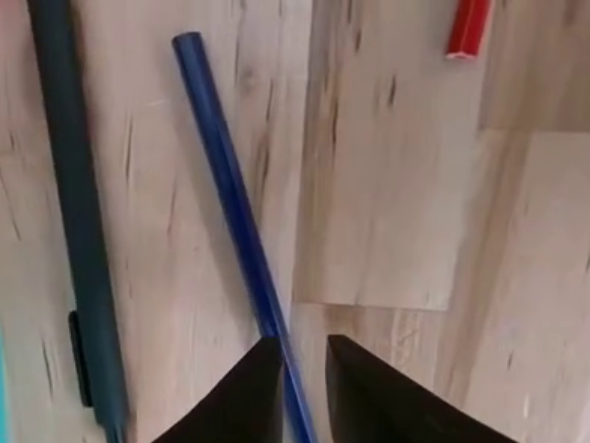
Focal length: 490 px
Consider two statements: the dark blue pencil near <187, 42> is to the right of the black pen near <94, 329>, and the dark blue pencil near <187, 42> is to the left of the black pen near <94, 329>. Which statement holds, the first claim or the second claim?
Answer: the first claim
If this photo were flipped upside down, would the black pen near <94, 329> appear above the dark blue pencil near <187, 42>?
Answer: yes
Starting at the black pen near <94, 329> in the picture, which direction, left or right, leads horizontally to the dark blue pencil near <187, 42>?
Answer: right
